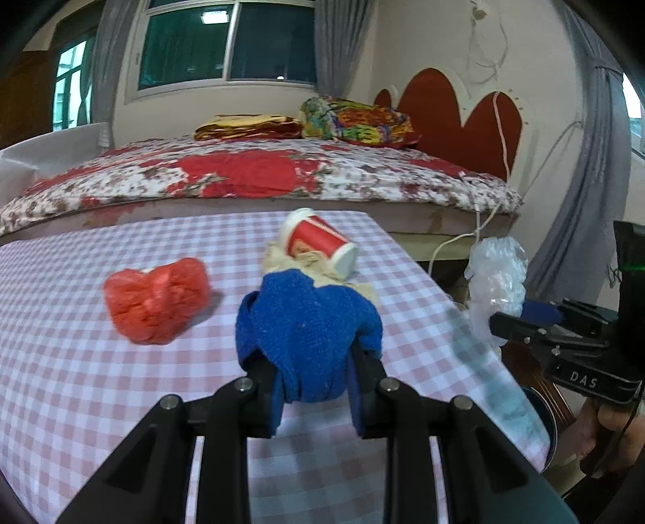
Question: Distance of the spot at (304, 179) from the lens? Use centimeters. Roughly is fine.
Answer: 49

Question: Seen from the camera, which is farther off, the crumpled blue cloth located at (308, 323) or the spot at (139, 137)?
Answer: spot at (139, 137)

Question: Report the depth value at the bed located at (262, 177). Use centimeters. Roughly is fine.
Answer: 47

Question: Report the depth value at the red plastic bag located at (157, 298). Use centimeters. Roughly is fine.
Answer: 18

Question: How much further from the camera does the spot at (311, 194) appear to be than the spot at (326, 304)? Use centimeters. Roughly is fine.
Answer: 38

Question: I'm wondering how far the spot at (263, 351) is from the crumpled blue cloth located at (308, 323). Use centimeters. Roughly is fine.
Answer: 2

